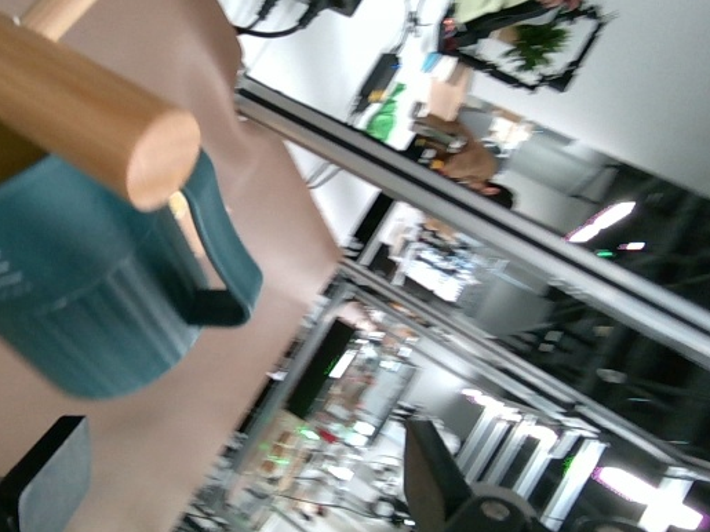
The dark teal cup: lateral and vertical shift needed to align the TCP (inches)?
Left by 1.9 inches, up by 2.1 inches.
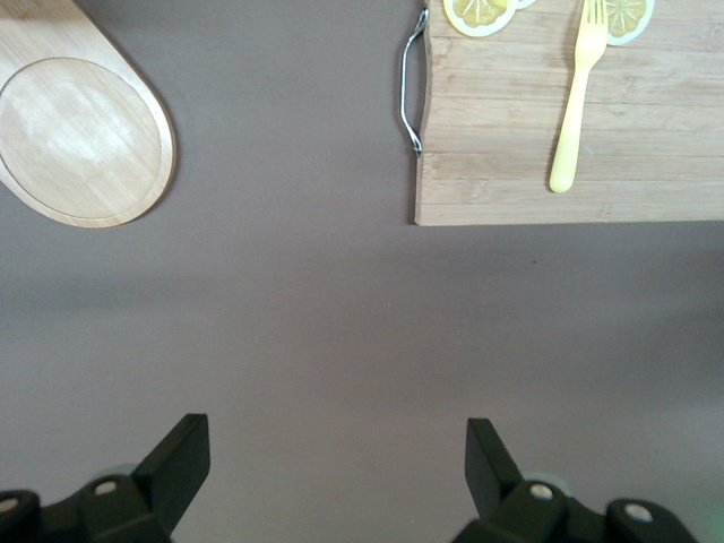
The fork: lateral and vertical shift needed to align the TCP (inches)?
Right by 7.7 inches, up by 10.0 inches.
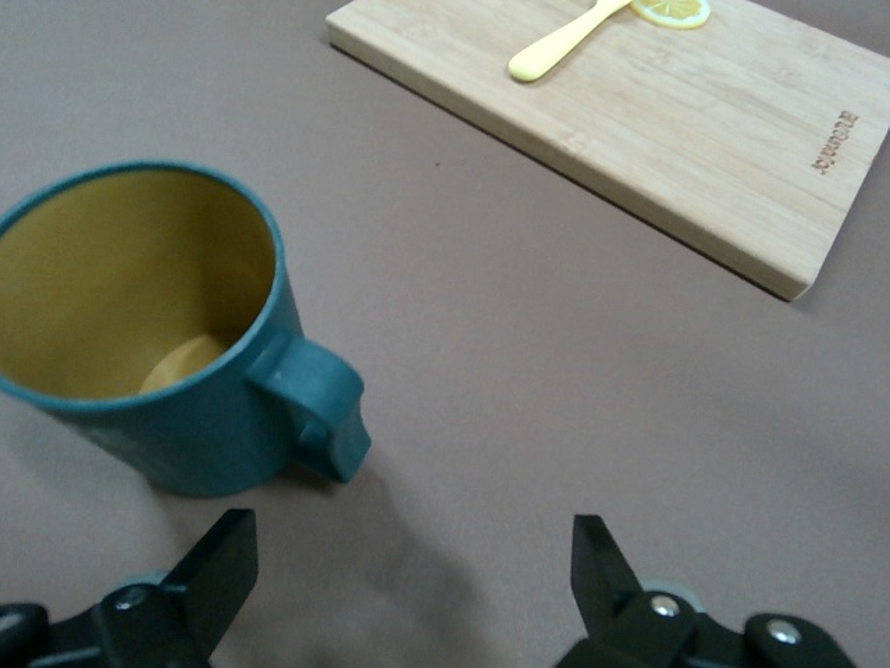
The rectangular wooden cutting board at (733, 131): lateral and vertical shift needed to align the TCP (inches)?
Right by 7.1 inches, up by 6.8 inches.
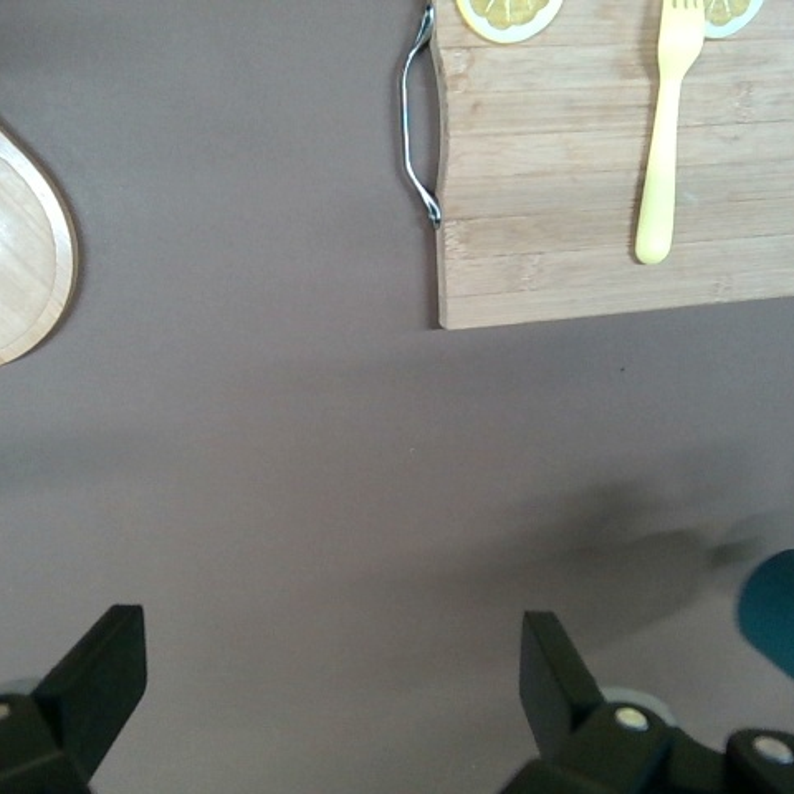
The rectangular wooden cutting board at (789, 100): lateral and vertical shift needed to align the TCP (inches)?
Right by 10.2 inches, up by 8.9 inches.
